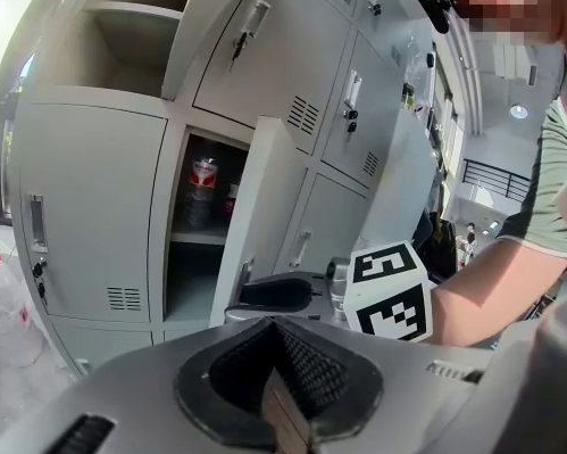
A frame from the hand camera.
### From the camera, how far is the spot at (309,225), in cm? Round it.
45

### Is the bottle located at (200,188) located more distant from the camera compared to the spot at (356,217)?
No.

